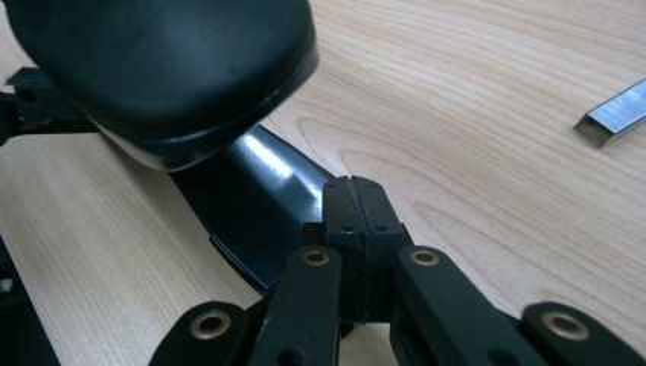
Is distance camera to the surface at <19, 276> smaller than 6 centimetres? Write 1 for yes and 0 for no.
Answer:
0
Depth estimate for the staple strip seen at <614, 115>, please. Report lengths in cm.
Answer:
12.1 centimetres
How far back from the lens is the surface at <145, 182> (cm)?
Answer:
15.6 centimetres
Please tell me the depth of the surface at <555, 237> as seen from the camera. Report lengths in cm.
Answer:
11.4 centimetres
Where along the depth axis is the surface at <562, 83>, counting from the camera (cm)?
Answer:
14.3 centimetres
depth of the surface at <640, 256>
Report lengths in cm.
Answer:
10.7 centimetres
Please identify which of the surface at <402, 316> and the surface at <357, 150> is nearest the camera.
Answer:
the surface at <402, 316>
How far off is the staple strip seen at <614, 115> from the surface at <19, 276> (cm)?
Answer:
24.9 centimetres
